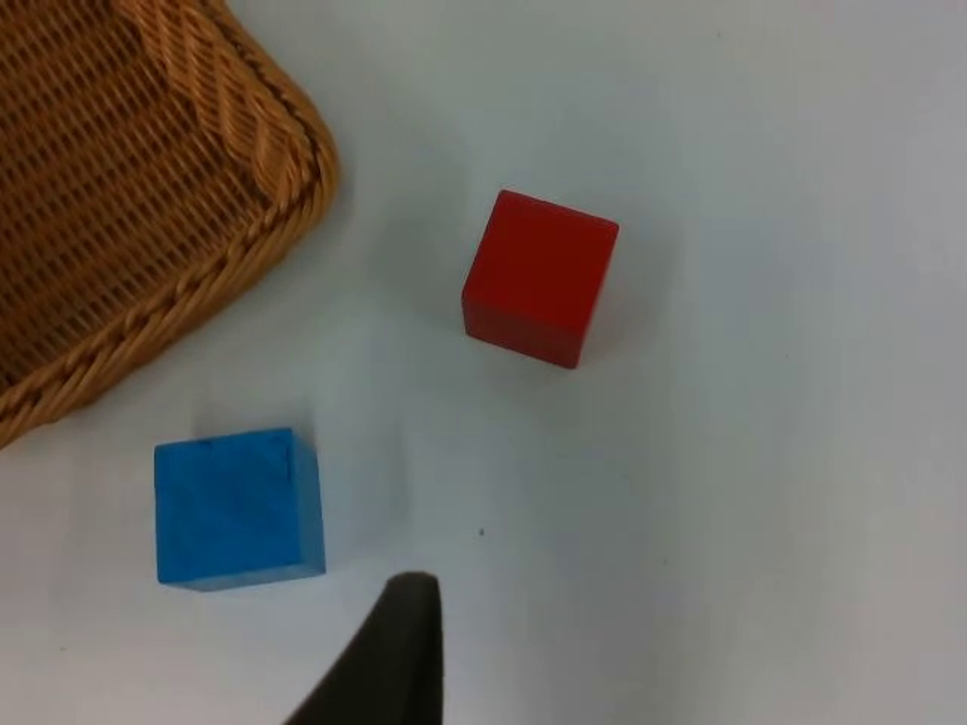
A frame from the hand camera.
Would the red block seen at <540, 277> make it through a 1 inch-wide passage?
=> No
